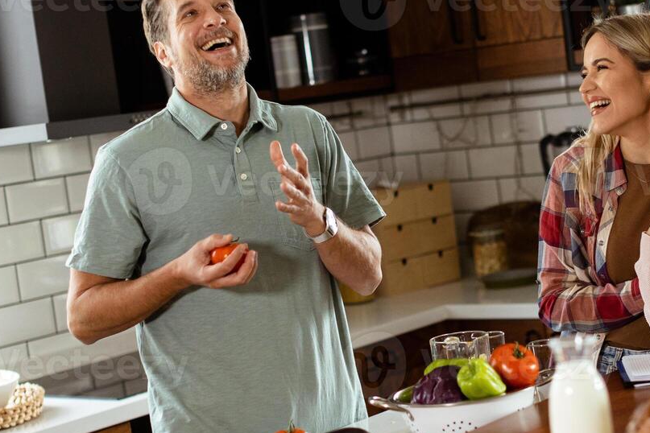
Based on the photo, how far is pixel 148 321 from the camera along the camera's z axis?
239 cm

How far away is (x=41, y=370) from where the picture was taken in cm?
357

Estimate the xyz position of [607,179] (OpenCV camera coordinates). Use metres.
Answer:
(0.58, -0.08, 2.44)

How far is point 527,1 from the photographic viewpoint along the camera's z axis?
4006 mm

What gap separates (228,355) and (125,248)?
0.28m

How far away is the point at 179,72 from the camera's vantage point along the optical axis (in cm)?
245

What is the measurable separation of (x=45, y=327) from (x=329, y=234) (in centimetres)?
157

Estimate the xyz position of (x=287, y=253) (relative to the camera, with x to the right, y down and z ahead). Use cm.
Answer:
(-7, 7, 240)

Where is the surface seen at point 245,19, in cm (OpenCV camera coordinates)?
(-26, -66, 407)

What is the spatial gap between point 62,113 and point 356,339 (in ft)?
3.58

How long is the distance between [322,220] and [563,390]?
0.95 m

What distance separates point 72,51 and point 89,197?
3.58ft

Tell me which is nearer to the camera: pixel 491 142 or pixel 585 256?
pixel 585 256

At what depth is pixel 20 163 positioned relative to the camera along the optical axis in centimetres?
354

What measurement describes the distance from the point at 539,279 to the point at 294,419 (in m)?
0.57

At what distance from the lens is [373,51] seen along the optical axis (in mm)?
4387

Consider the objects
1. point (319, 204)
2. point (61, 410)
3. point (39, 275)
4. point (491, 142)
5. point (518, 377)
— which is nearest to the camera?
point (518, 377)

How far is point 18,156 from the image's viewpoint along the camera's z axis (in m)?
3.54

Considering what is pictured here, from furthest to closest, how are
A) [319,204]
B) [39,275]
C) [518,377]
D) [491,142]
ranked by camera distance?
[491,142], [39,275], [319,204], [518,377]

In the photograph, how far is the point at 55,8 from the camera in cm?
334

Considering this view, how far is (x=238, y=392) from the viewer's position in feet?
7.73

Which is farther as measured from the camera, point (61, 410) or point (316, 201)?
point (61, 410)

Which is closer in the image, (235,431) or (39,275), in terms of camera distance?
(235,431)
